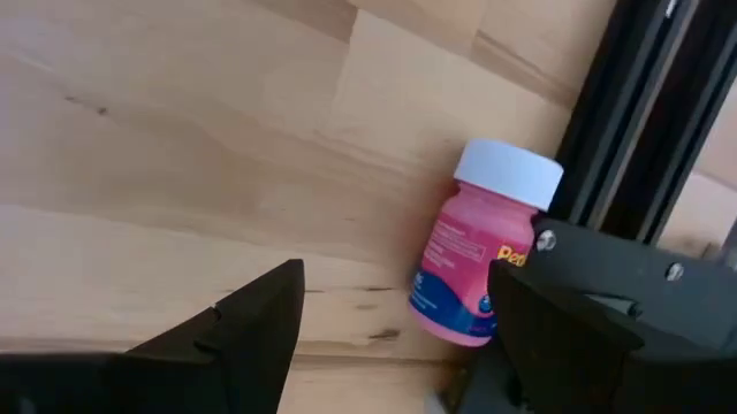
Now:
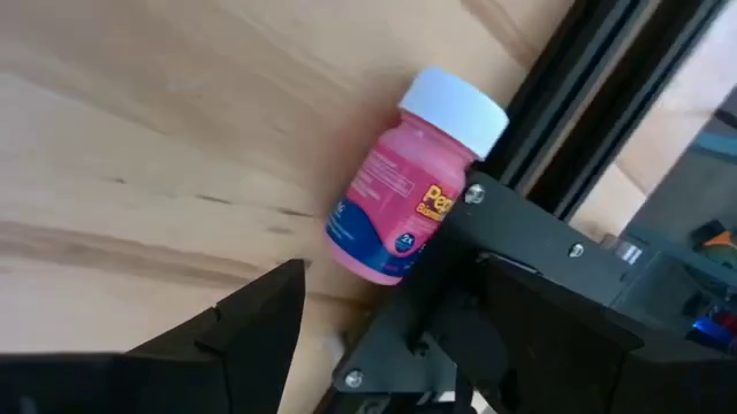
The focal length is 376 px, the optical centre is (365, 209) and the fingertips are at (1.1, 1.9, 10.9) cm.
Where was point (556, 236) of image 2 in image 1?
[649, 261]
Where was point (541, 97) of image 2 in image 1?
[591, 134]
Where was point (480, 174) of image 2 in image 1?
[547, 220]
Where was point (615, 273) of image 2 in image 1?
[733, 286]
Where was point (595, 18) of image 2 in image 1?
[628, 51]
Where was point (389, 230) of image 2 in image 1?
[470, 294]
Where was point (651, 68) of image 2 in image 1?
[701, 84]
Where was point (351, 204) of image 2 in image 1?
[429, 274]
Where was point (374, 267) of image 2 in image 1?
[461, 330]
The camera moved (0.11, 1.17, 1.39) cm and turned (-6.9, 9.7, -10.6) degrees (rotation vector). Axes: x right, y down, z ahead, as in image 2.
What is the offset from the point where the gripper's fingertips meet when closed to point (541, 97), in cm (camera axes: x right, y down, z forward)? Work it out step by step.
Match in image 1: (591, 134)
Lens distortion: small
Without the rotation = (591, 134) rotated by (6.9, -9.7, 10.6) degrees = (529, 129)
Disparity in y = 129 − 97 = 32 px
Pixels from centre = 129 − 209 = -80 px
Depth = (focal length × move down − pixels from centre × move ahead) / disparity = (376 × 1.17 − (-80) × 1.39) / 32 = (439.92 − (-111.2)) / 32 = 551.12 / 32 = 17.2 cm
Right of the camera ≈ 8.2 cm
Down from the camera ≈ -5.2 cm
From the fingertips = (right, down, depth) − fingertips = (8.2, -5.2, 17.2) − (1.1, 1.9, 10.9) = (7.1, -7.1, 6.3) cm
Between the fingers? no
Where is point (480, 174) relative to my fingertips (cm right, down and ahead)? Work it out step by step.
Match in image 1: (547, 220)
Lens distortion: small
Without the rotation = (547, 220) rotated by (6.9, -9.7, 10.6) degrees = (473, 201)
Disparity in y = 201 − 174 = 27 px
Pixels from centre = 201 − 209 = -8 px
Depth = (focal length × move down − pixels from centre × move ahead) / disparity = (376 × 1.17 − (-8) × 1.39) / 27 = (439.92 − (-11.12)) / 27 = 451.04 / 27 = 16.7 cm
Right of the camera = (x − centre x) × depth / focal length = (480 − 365) × 16.7 / 376 = 5.1 cm
Down from the camera = (y − centre y) × depth / focal length = (174 − 209) × 16.7 / 376 = -1.6 cm
From the fingertips = (right, down, depth) − fingertips = (5.1, -1.6, 16.7) − (1.1, 1.9, 10.9) = (4.0, -3.5, 5.8) cm
Between the fingers? no
